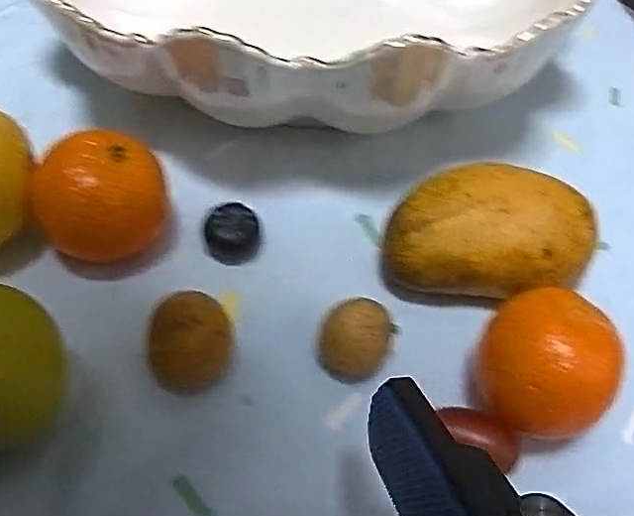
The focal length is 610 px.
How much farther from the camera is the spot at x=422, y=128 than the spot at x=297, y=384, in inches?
3.1
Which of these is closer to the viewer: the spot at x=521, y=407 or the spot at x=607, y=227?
spot at x=521, y=407
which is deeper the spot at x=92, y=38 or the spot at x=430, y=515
spot at x=92, y=38
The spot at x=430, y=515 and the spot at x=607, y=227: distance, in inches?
7.2
